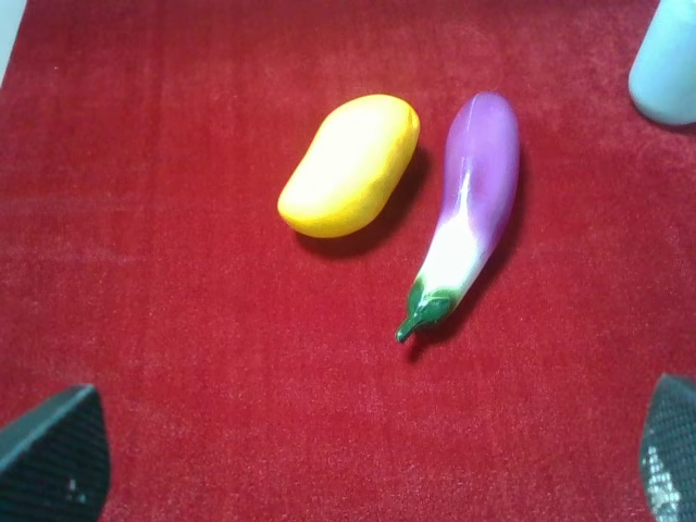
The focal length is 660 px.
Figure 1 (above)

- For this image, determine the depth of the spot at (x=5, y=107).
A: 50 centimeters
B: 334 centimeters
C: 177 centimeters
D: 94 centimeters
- A: 50 centimeters
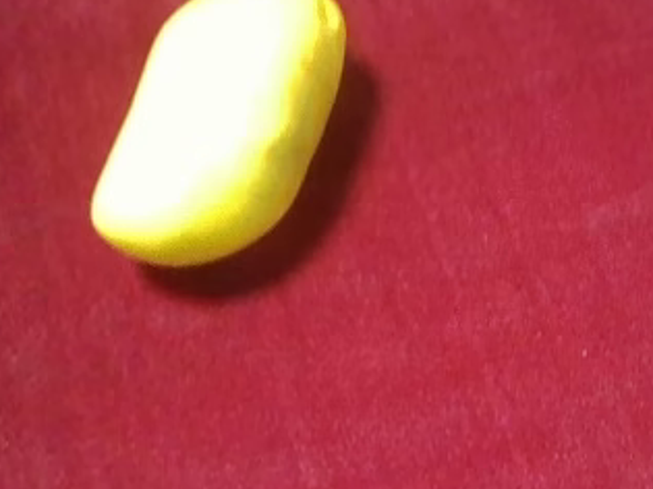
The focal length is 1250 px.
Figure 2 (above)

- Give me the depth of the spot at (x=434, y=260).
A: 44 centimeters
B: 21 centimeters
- A: 44 centimeters
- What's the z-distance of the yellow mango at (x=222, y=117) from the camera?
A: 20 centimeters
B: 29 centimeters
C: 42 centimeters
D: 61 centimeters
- C: 42 centimeters
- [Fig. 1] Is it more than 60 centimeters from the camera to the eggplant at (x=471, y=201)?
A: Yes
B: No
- B: No
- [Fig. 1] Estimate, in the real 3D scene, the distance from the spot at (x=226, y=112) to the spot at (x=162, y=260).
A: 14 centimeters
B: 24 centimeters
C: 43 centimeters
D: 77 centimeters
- A: 14 centimeters
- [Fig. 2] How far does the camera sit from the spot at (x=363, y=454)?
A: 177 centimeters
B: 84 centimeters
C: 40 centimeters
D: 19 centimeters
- C: 40 centimeters
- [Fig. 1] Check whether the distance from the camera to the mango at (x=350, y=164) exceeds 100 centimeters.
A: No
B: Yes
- A: No
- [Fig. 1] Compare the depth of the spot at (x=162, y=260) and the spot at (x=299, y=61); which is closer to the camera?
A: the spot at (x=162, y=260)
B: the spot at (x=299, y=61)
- A: the spot at (x=162, y=260)
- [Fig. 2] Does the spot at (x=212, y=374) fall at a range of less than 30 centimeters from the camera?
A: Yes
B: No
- B: No
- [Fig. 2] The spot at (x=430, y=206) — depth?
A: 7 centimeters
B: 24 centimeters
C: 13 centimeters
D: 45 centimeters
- D: 45 centimeters
